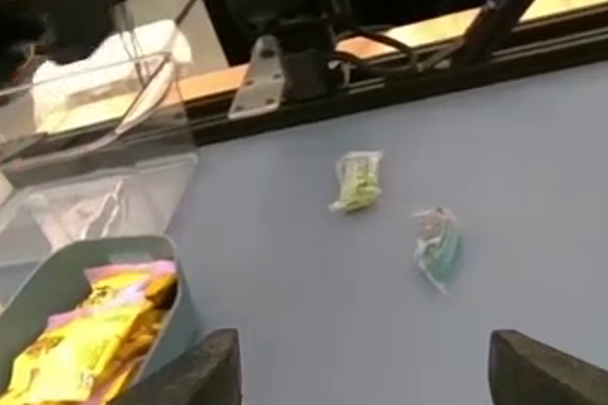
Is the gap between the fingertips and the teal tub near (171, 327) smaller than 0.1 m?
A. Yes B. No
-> B
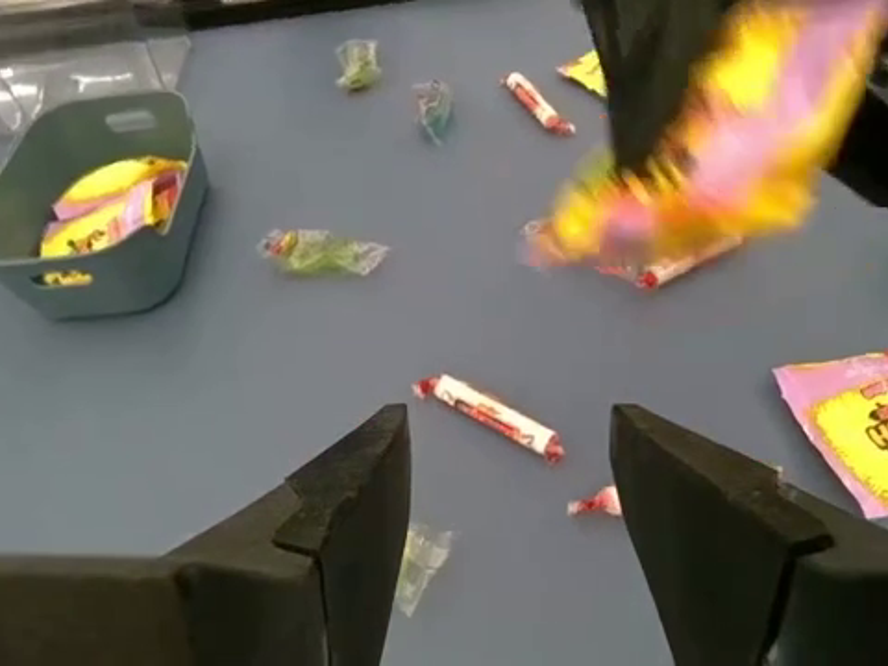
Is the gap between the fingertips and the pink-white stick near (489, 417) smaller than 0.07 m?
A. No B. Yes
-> A
